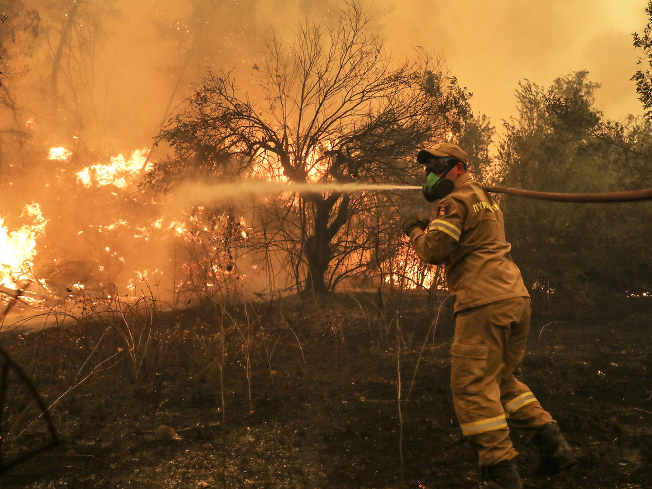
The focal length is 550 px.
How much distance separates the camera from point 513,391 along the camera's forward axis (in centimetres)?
318

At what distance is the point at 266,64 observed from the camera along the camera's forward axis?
10.5 meters

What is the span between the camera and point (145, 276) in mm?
17082

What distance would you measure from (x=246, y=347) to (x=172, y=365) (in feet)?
5.02

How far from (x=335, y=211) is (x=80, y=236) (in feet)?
31.7

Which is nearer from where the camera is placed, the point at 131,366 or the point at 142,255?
the point at 131,366

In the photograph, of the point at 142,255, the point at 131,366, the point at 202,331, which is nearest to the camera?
the point at 131,366

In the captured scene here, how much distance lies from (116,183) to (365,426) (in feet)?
56.3

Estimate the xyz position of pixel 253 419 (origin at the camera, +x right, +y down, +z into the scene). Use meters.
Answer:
(-0.59, 1.42, 4.49)

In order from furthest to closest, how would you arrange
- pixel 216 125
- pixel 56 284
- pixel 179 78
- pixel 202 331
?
pixel 179 78 > pixel 56 284 > pixel 216 125 > pixel 202 331

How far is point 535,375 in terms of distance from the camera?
5.87 m

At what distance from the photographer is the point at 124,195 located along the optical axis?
19003mm

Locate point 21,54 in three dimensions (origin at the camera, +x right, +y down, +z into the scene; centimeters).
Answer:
(-1160, -727, 2131)

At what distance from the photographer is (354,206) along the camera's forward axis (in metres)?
11.2

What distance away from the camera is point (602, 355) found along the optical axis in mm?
7170

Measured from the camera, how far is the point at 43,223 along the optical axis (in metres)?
16.6

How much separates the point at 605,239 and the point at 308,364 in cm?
770

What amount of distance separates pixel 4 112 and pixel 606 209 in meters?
21.2

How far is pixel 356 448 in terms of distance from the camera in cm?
381

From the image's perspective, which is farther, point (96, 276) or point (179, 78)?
point (179, 78)

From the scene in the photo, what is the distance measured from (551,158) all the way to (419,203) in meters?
4.19

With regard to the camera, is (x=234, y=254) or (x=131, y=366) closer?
(x=131, y=366)

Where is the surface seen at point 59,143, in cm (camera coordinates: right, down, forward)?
(-1014, -383, 2119)
